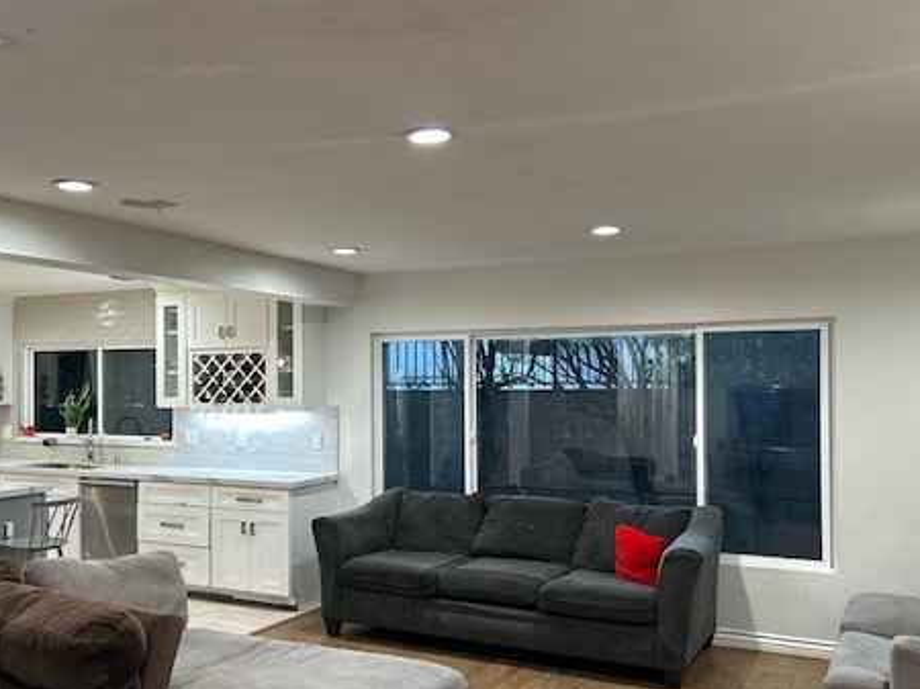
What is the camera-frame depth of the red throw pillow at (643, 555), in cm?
529.3
